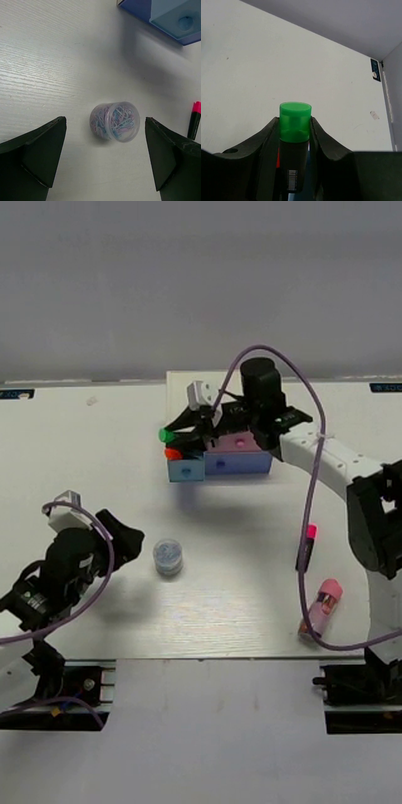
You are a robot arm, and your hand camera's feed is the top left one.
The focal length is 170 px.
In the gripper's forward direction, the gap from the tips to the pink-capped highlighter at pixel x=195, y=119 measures 6.2 in.
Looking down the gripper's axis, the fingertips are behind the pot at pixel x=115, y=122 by 1.7 in.
